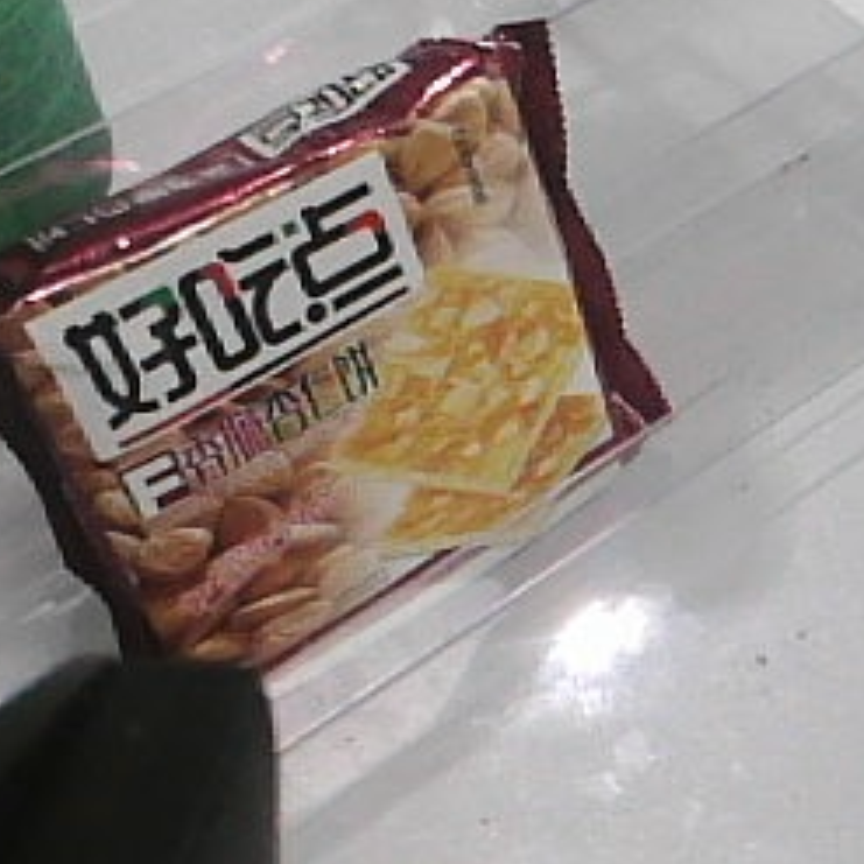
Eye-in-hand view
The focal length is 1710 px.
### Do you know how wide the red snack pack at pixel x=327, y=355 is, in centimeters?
Approximately 13.4 centimeters.

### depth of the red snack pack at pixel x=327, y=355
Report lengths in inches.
It's about 14.5 inches away.

